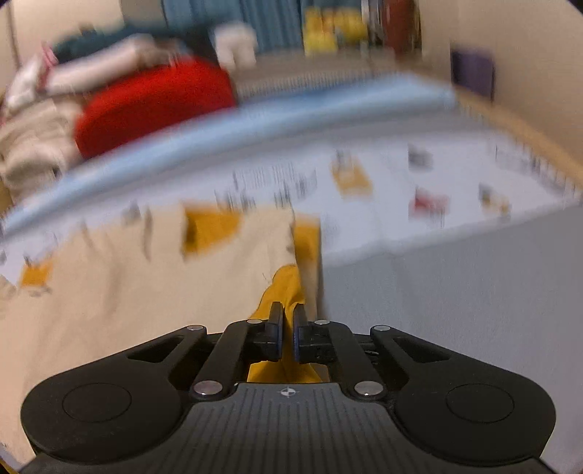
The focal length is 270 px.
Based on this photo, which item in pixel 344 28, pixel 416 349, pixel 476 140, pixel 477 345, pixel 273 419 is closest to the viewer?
pixel 273 419

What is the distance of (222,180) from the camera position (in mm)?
562

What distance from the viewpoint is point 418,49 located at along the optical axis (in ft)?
3.254

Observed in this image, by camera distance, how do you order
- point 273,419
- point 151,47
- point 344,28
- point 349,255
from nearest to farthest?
point 273,419, point 349,255, point 151,47, point 344,28

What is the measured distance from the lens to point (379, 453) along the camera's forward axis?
1.43 inches

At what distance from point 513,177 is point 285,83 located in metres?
1.069

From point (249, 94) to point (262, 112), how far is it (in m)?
0.443

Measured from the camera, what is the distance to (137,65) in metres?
0.667

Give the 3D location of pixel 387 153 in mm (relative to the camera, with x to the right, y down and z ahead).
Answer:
(218, -204, 551)

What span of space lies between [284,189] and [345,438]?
18.73 inches

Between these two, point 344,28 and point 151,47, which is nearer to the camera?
point 151,47

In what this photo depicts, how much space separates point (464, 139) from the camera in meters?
0.577

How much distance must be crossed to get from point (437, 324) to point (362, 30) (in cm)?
140.2

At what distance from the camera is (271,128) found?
71.9cm

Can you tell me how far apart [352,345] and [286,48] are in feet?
6.610

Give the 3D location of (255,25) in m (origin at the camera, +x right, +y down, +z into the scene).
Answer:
(-0.233, -1.500, 1.389)

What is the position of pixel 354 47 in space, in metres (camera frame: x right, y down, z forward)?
(0.329, -1.004, 1.082)

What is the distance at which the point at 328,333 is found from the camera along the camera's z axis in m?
0.094

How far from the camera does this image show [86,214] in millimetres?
583

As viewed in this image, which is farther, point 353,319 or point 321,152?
point 321,152

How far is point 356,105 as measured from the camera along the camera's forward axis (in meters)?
0.751

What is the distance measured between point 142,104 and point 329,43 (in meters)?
0.936

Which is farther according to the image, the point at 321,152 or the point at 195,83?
the point at 195,83
